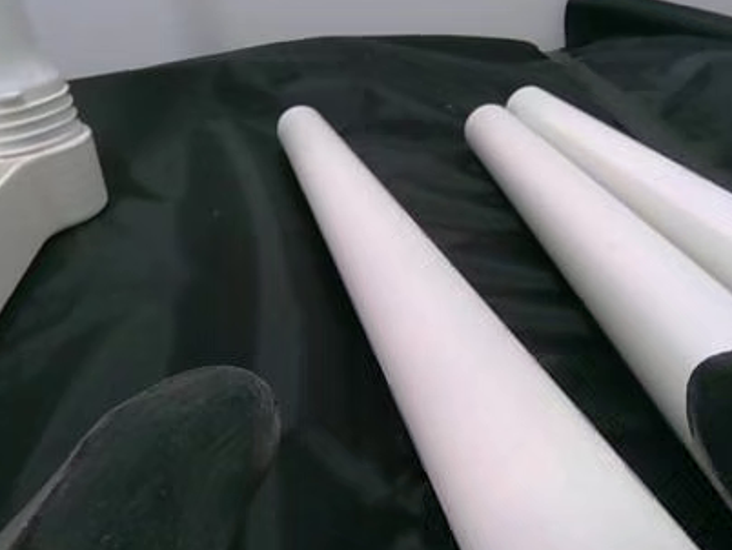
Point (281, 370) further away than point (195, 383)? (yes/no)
Yes
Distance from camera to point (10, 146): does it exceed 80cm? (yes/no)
No
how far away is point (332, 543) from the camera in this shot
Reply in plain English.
The image puts point (332, 543) at a depth of 17.3cm.
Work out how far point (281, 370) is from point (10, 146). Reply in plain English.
The distance of point (281, 370) from point (10, 146) is about 18.7cm.
